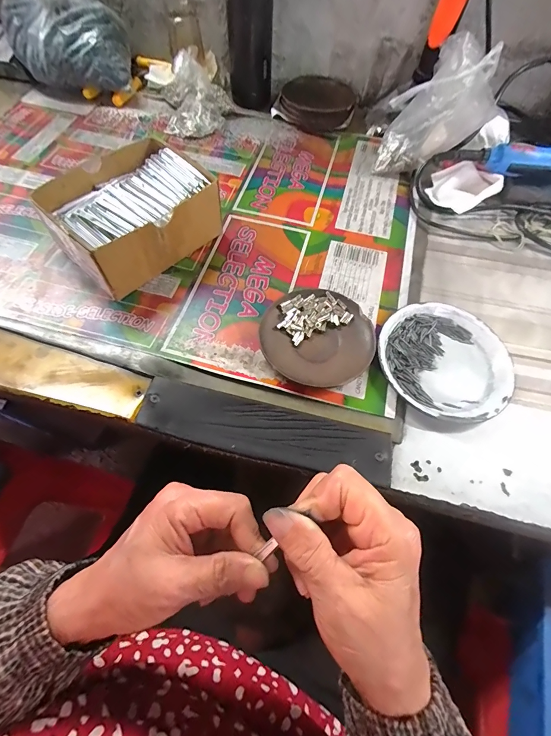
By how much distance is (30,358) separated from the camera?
0.339m

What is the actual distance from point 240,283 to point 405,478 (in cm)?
26.5

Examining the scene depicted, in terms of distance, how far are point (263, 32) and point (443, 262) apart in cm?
42.5

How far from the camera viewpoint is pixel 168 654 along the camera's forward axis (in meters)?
0.313

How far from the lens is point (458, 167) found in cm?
48.6

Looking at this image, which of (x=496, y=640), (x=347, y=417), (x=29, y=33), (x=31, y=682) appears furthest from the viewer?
(x=29, y=33)

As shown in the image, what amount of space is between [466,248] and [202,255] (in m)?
0.334

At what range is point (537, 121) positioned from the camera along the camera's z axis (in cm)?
54.9

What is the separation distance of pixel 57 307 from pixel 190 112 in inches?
14.10

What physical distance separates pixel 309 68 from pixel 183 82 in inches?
8.12

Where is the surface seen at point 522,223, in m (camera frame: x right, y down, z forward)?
(0.333, -0.195, 0.473)

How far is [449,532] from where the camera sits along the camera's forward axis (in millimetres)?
496

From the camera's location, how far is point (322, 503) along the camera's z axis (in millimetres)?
182

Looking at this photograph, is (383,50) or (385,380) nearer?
(385,380)

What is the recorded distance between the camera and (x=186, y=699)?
25.6cm

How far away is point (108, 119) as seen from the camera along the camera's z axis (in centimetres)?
53.4

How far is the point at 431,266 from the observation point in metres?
0.432

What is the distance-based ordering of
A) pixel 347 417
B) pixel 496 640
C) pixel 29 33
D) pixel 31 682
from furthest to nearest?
1. pixel 29 33
2. pixel 496 640
3. pixel 347 417
4. pixel 31 682

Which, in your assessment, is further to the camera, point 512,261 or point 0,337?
point 512,261

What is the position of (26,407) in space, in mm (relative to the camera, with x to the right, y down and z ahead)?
(-641, 102, 901)

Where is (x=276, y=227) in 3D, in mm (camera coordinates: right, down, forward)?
(1, -177, 444)

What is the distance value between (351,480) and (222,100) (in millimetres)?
596

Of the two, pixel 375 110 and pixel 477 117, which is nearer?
pixel 477 117
